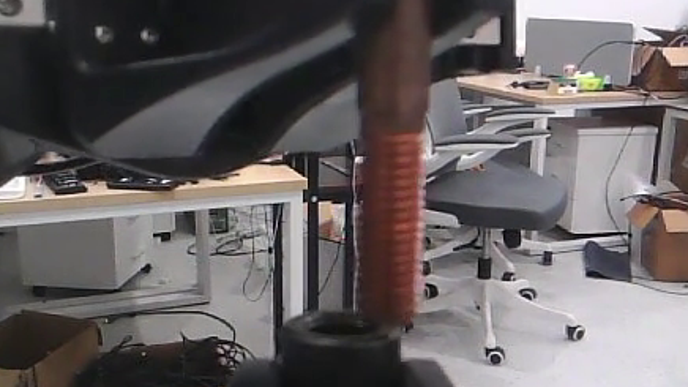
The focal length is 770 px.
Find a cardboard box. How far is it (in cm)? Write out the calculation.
Position in the image: (676, 236)
Edge pixels: (671, 279), (677, 209)
Apparent size = √((677 - 671)² + (279 - 209)²) = 70 px
Physical size ≈ 27.6 cm
Distance from the camera = focal length × physical size / apparent size = 770 × 27.6 / 70 = 303.6 cm
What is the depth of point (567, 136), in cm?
340.6
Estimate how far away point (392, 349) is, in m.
0.107
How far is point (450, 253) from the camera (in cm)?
304.9
